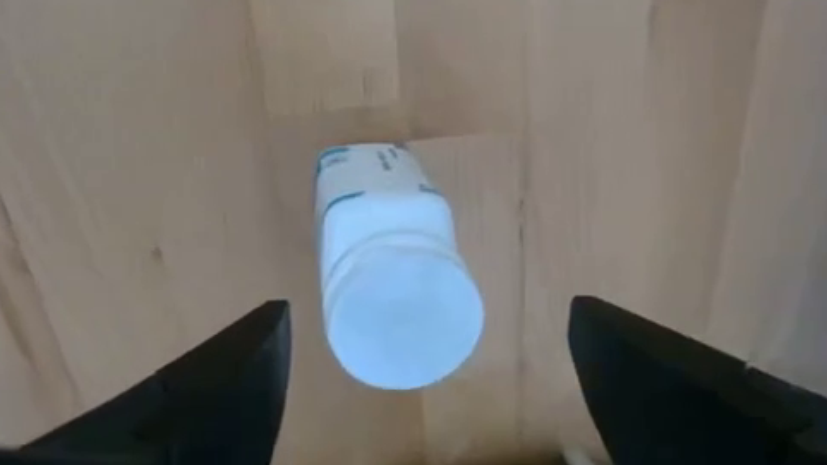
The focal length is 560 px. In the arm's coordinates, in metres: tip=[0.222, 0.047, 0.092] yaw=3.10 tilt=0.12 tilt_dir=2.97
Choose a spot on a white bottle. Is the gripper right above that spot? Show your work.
White bottle: pixel (400, 290)
Going straight down, the gripper lands at: (416, 272)
Offset right in the image ~ -0.004 m
Offset up in the image ~ -0.004 m
Image right, in the arm's axes = (cos(yaw), sin(yaw)) = (cos(3.10), sin(3.10)) = (-0.999, 0.042)
Image up, in the arm's axes = (-sin(yaw), cos(yaw)) = (-0.042, -0.999)
Move = offset right * image right + offset up * image up = -0.004 * (-0.999, 0.042) + (-0.004) * (-0.042, -0.999) = (0.004, 0.004) m
Goal = tip + move = (0.222, 0.047) + (0.004, 0.004) = (0.226, 0.051) m
Length of the move = sqrt(0.004**2 + 0.004**2) = 0.006 m
Lined up (within 0.02 m)? 0.006 < 0.02, so yes
